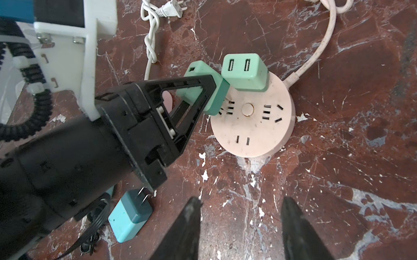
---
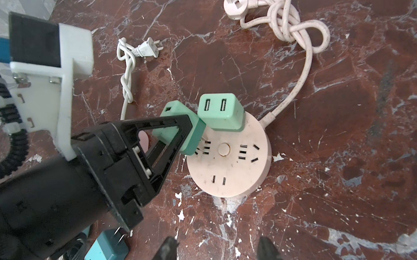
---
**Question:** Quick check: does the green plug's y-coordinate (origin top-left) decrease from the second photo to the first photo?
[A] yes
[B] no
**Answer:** A

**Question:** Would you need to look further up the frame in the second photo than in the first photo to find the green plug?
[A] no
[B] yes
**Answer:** A

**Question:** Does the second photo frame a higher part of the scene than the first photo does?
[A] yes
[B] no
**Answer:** A

